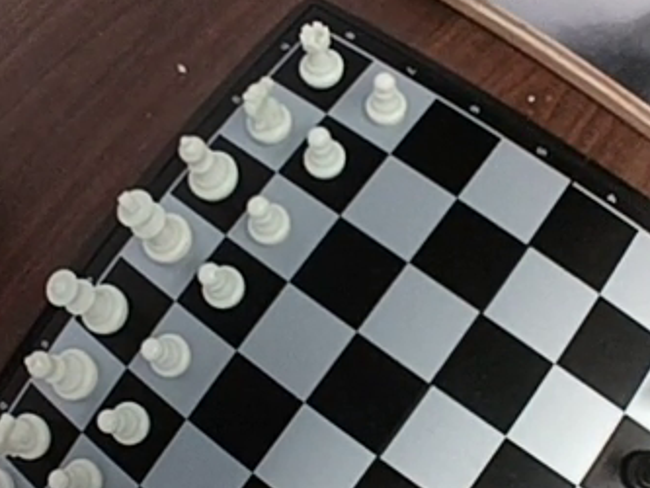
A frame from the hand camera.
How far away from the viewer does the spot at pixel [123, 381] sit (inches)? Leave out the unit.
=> 9.4
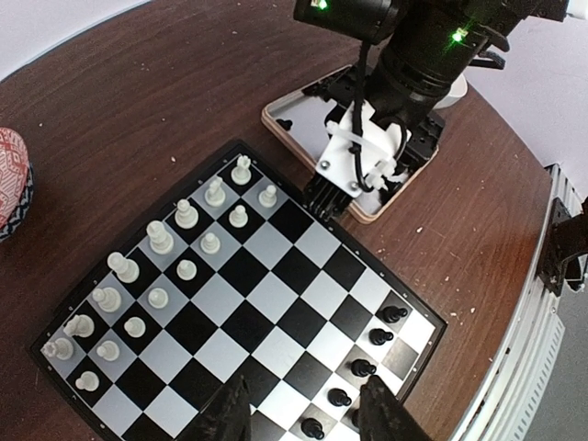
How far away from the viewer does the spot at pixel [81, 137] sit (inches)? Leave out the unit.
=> 10.3
